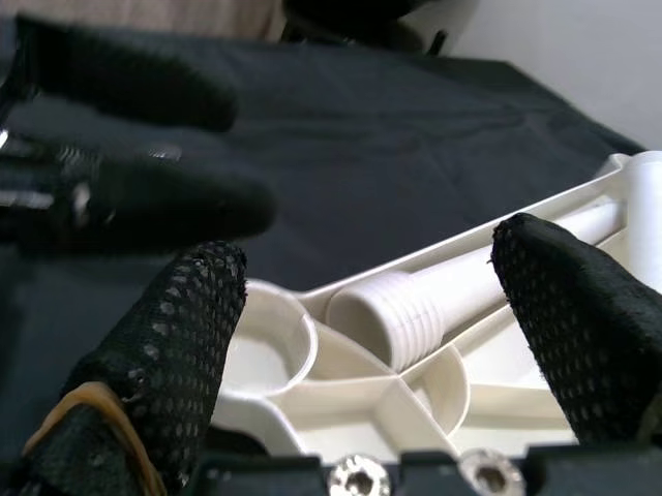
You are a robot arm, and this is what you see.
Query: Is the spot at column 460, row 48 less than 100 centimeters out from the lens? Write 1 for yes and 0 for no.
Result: 1
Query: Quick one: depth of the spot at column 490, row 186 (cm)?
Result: Around 39.5 centimeters
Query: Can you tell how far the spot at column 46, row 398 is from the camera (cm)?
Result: Around 15.6 centimeters
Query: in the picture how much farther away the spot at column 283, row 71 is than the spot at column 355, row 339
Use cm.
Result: Around 27.4 centimeters
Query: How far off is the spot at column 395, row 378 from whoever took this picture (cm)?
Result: Around 16.5 centimeters
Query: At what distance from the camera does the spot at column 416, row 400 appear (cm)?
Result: Around 16.5 centimeters
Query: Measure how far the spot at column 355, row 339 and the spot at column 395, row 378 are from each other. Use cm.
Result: Around 2.4 centimeters
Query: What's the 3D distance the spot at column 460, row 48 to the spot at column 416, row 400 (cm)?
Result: Around 84.3 centimeters
